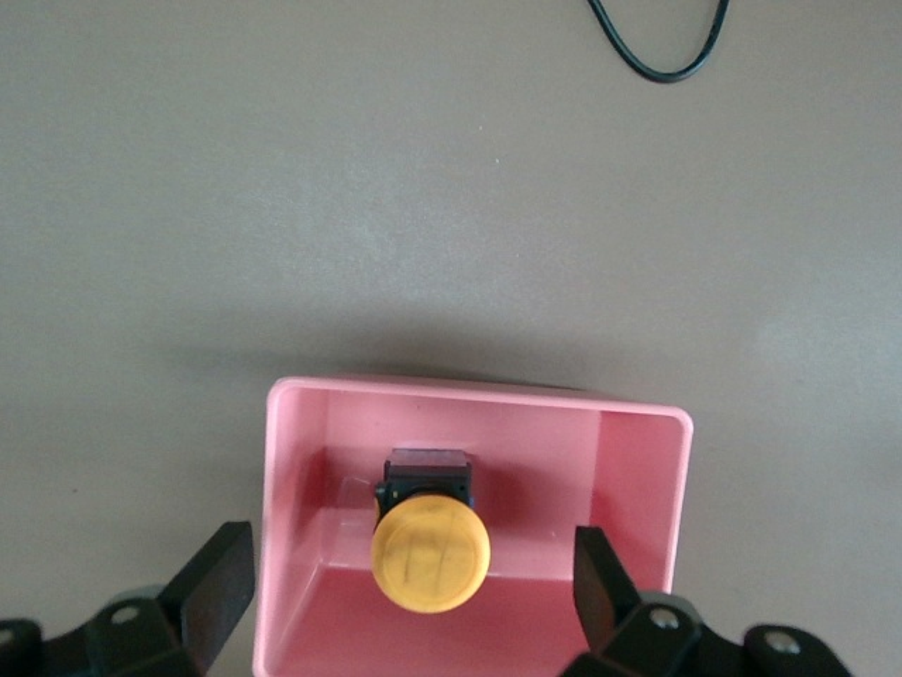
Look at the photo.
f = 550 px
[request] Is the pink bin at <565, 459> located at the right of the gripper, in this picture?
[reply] yes
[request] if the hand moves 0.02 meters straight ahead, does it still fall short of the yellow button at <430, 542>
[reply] no
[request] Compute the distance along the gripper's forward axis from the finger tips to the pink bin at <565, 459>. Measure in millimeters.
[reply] ~92 millimeters
